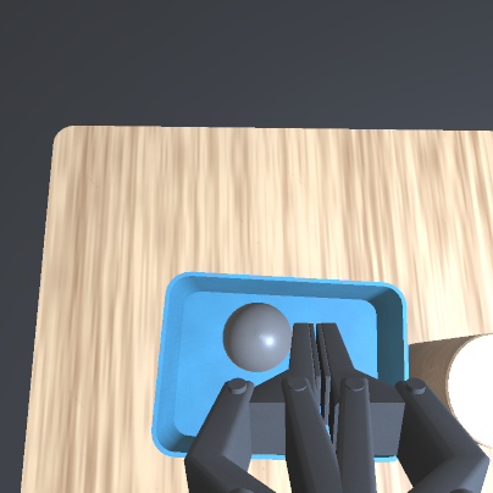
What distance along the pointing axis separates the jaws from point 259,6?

Roughly 27.1 centimeters.

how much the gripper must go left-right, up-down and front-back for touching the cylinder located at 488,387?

8.7 centimeters right; 4.4 centimeters down; 3.3 centimeters forward.

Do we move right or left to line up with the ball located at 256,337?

Left.

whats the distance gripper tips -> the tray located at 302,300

Roughly 13.2 centimeters.

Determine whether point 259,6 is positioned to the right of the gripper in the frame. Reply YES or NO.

NO.

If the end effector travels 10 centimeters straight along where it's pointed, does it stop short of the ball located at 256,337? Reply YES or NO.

NO.

